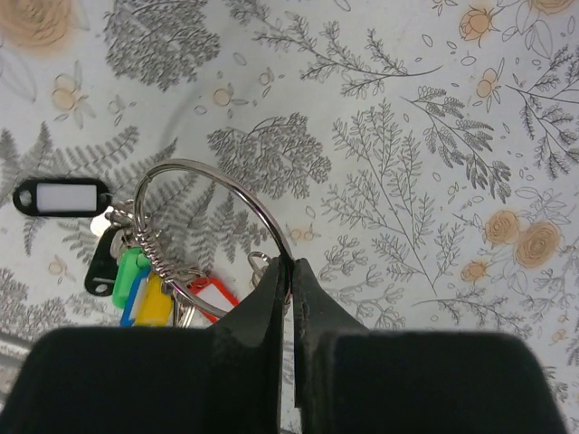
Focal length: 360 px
> Keeping the black-rimmed tag at (51,196) where it is, which way must the red key tag at (210,289) be moved to reach it, right or left?
left
> For reaching the black-rimmed tag at (51,196), does the red key tag at (210,289) go up or down in the picture?
up
> Is the black-rimmed tag at (51,196) small enough across to fit between gripper fingers set to 0.038 meters? Write 1 for yes and 0 for no.
1
